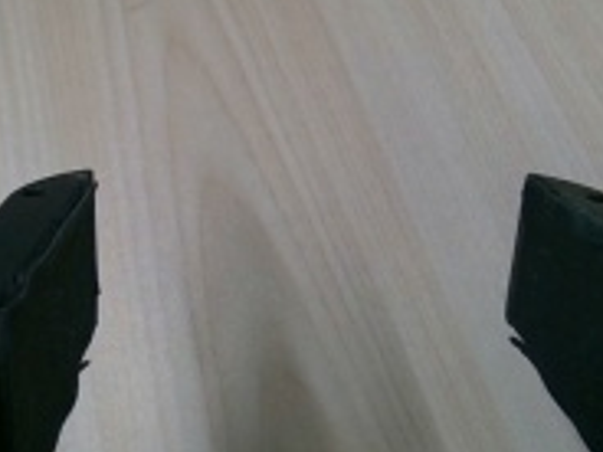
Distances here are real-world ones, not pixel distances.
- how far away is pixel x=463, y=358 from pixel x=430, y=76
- 6.5 centimeters
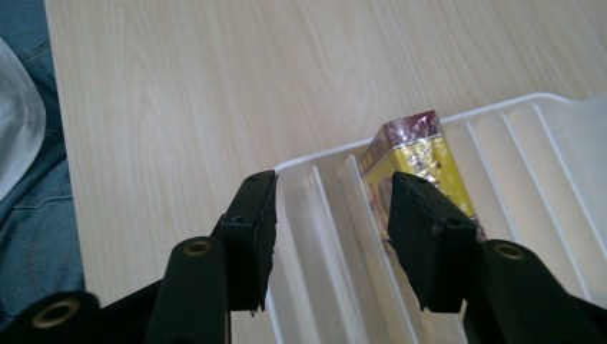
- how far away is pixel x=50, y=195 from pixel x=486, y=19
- 48.3 centimeters
